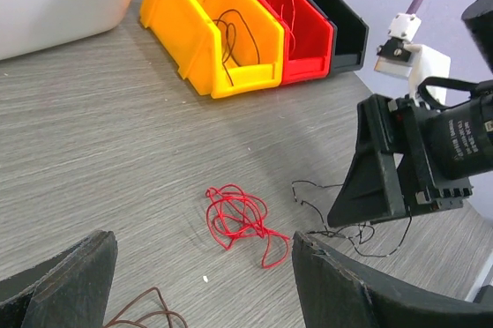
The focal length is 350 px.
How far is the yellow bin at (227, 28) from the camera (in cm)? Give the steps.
True size ~ 14.6 cm
Opposite edges: (161, 42), (283, 42)
Size in pixels = 283 - 161 = 122 px
Distance from the camera = focal length * true size / size in pixels = 350 * 14.6 / 122 = 41.9 cm
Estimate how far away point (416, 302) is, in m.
0.07
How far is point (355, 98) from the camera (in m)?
0.59
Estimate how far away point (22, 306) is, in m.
0.07
